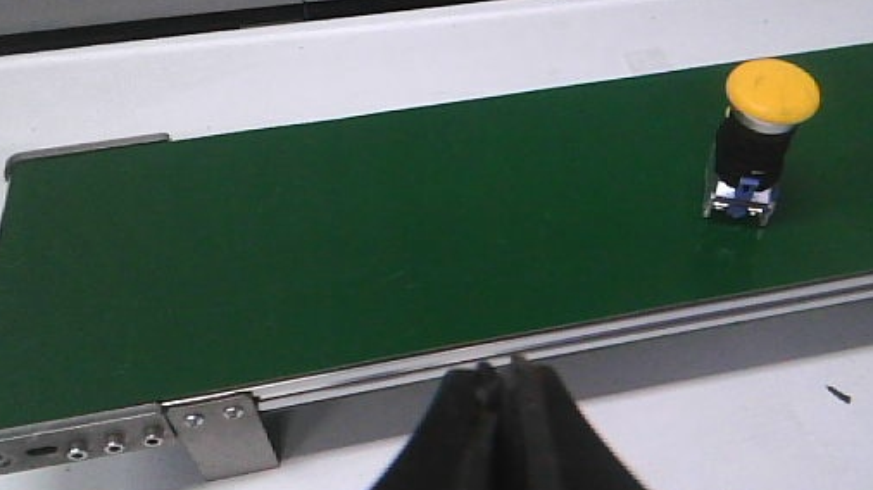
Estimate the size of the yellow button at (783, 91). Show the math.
Real size ~ 3.6 cm
Edges: (727, 91), (818, 91)
Size in pixels = 818 - 727 = 91 px
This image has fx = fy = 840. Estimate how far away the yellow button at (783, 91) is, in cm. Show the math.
Depth = focal length * real size / size in pixels = 840 * 3.6 / 91 = 33.2 cm
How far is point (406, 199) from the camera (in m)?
0.405
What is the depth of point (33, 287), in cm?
36.9
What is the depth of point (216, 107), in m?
0.541
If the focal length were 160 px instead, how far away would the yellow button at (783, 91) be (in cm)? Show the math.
Depth = focal length * real size / size in pixels = 160 * 3.6 / 91 = 6.3 cm
